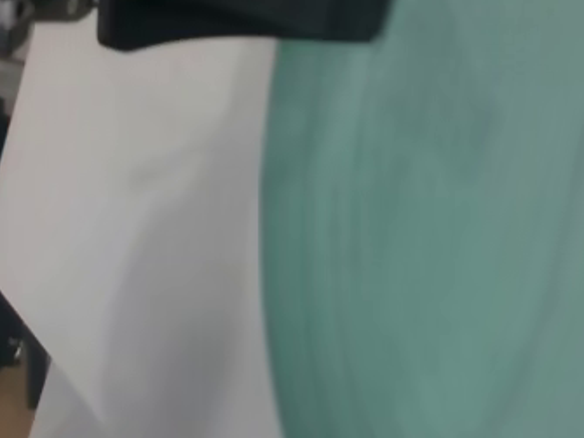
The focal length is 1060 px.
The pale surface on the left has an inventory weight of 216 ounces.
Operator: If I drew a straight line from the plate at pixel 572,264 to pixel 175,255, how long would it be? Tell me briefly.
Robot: From the plate at pixel 572,264 to pixel 175,255 it is 26.5 centimeters.
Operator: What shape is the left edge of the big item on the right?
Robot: Its left edge is a gentle, rounded curve.
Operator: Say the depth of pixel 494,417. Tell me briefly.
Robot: Measured from the camera, pixel 494,417 is 35.7 centimeters away.
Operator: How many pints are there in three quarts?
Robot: Six pints
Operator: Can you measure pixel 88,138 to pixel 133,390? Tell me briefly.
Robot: From pixel 88,138 to pixel 133,390 it is 17.1 centimeters.
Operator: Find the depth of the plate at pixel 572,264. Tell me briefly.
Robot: The plate at pixel 572,264 has a depth from the camera of 34.3 centimeters.
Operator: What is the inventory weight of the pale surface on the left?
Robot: 216 ounces
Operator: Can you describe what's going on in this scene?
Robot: This is a blurry close-up in which a large, smooth green item with a curved edge fills much of the right side, next to a pale white surface. A dark gripper part pokes in at the top, and some indistinct dark shapes show along the left edge.
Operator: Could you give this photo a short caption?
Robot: Blurry close-up from a gripper camera
